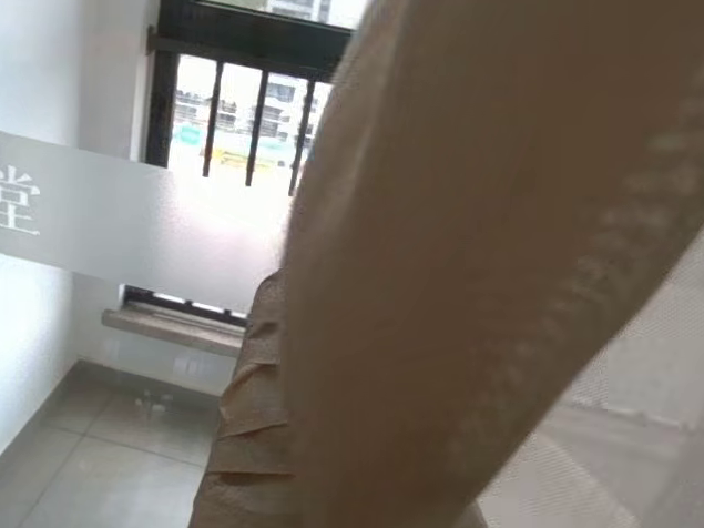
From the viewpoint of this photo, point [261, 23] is 192.6 centimetres away.
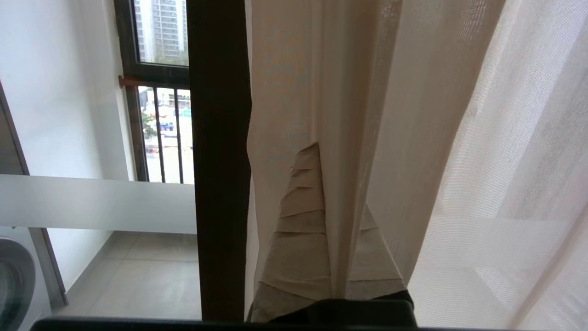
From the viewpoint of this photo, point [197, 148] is 27.6 centimetres away.
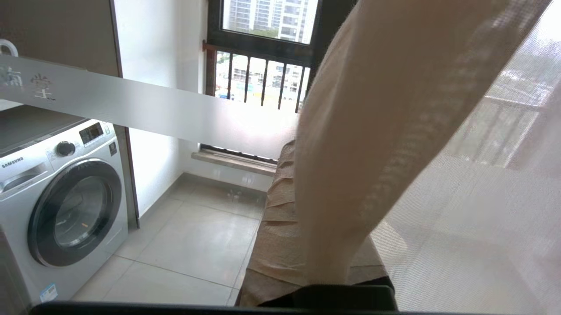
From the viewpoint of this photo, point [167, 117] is 40.3 centimetres away.
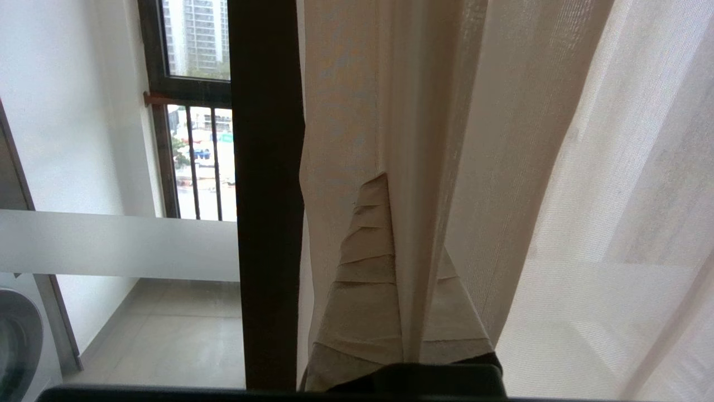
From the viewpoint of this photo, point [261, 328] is 34.7 centimetres away.
